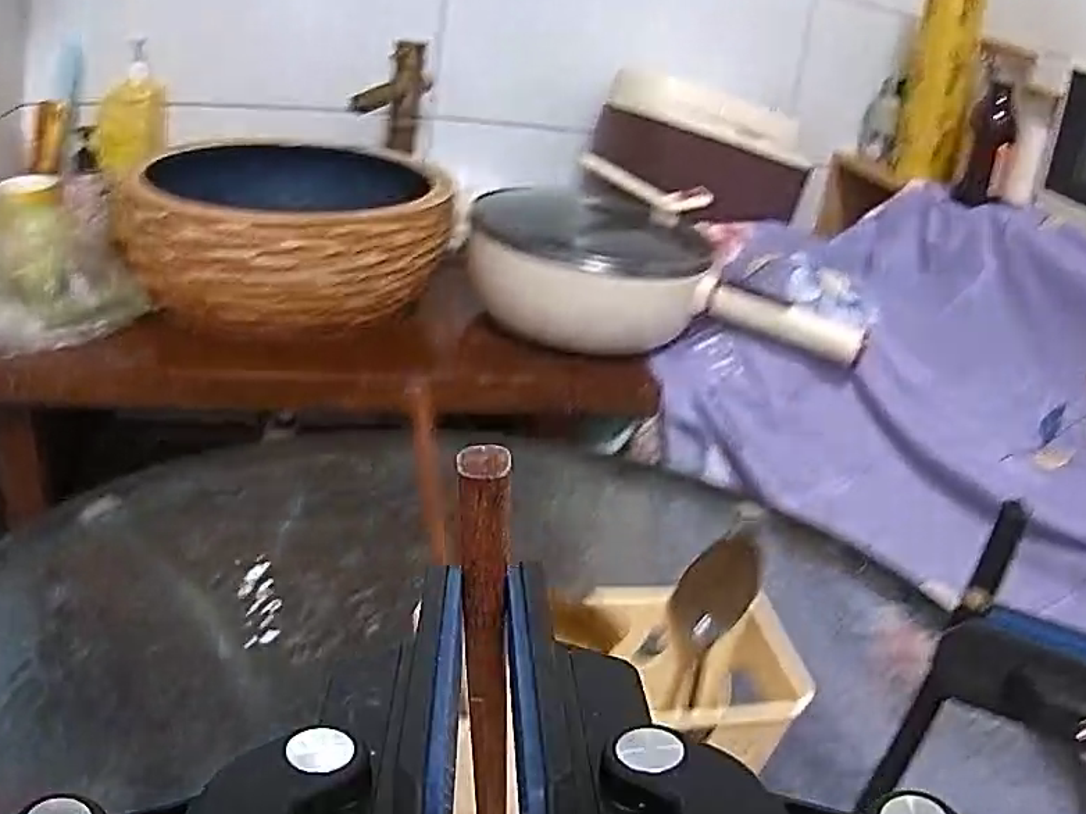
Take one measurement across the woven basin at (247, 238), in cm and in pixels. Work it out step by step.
Actual size ~ 35.4 cm
Opposite edges: (117, 237), (449, 237)
Size in the image = 449 - 117 = 332 px
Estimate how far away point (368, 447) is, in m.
0.709
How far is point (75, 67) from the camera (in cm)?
101.1
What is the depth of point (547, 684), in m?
0.089
